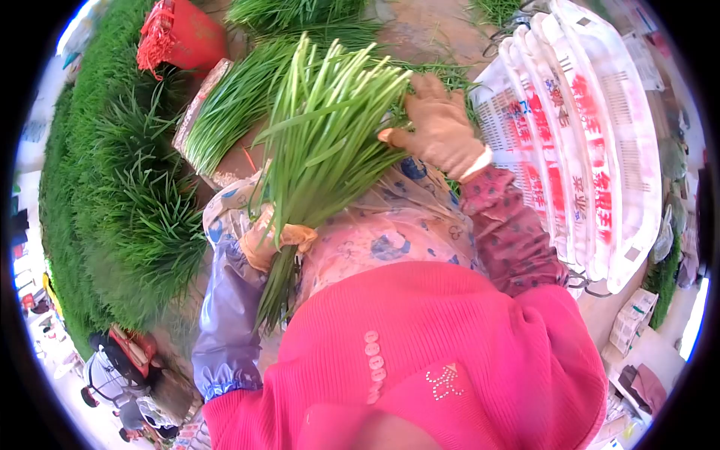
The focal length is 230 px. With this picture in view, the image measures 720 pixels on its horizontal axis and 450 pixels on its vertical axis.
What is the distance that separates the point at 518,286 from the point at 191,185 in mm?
1034

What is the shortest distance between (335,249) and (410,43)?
888 millimetres

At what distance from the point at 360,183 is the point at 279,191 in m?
0.121

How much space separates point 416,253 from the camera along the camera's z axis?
0.278 metres

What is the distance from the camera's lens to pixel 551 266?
0.202 meters

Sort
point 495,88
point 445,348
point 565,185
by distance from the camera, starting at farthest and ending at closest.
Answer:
1. point 495,88
2. point 565,185
3. point 445,348

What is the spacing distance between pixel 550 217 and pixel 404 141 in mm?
495

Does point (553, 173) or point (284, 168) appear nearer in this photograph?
point (284, 168)

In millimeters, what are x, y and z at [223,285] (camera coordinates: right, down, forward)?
(-198, 94, 275)

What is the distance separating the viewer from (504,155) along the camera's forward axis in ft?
2.131

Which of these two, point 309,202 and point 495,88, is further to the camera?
point 495,88

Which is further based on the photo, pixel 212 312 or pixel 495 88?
pixel 495 88

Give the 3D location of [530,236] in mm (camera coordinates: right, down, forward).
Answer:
(215, 21, 237)

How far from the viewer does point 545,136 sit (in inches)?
16.47

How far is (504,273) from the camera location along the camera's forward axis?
0.859 feet

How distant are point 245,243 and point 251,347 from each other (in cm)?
15.9

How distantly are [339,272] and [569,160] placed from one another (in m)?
0.557

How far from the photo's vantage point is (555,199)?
458 millimetres

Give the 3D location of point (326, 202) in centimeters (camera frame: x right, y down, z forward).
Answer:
(-5.0, -2.5, 31.9)

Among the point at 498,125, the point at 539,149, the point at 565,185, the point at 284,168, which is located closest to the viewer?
the point at 284,168

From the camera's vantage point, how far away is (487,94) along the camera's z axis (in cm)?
59.0

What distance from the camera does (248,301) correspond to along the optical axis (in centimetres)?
27.8

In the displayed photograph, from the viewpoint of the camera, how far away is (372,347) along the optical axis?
17.6cm
